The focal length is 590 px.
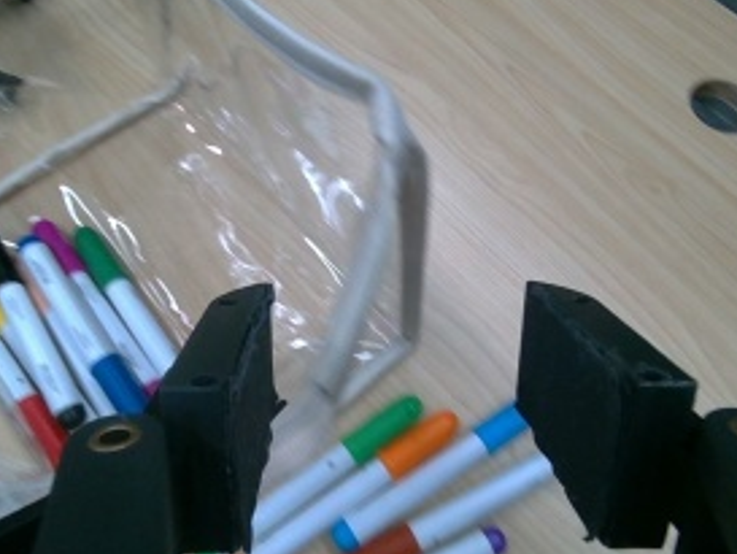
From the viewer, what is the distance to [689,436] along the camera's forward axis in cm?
7.2

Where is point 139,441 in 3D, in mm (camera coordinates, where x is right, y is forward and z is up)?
(-26, 66, -19)

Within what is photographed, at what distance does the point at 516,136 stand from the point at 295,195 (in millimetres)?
158

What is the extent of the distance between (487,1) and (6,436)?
1.448 ft

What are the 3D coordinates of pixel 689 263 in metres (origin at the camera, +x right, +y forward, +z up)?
(0.201, 0.374, 0.008)

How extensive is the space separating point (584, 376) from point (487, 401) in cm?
25.6

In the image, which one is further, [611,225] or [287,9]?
[287,9]

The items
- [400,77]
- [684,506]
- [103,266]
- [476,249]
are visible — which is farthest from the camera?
[400,77]

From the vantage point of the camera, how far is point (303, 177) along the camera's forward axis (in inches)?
15.04

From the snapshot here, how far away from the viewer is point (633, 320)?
1.165 feet

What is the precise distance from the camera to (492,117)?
0.41 m

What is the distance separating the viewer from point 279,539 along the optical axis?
0.28 metres

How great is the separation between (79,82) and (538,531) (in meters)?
0.41

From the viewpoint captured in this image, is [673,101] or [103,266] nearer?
[103,266]

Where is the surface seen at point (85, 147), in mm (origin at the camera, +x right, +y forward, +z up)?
(-187, 379, 85)

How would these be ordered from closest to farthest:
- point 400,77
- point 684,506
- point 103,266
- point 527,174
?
point 684,506
point 103,266
point 527,174
point 400,77

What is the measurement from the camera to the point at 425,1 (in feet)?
1.50

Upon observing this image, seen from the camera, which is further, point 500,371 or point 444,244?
point 444,244

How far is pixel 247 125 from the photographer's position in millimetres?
396

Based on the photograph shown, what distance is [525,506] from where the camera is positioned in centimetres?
30.6

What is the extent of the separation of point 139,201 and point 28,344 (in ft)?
0.36

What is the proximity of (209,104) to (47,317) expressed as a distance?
7.05 inches

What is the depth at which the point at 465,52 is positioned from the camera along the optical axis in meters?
0.44
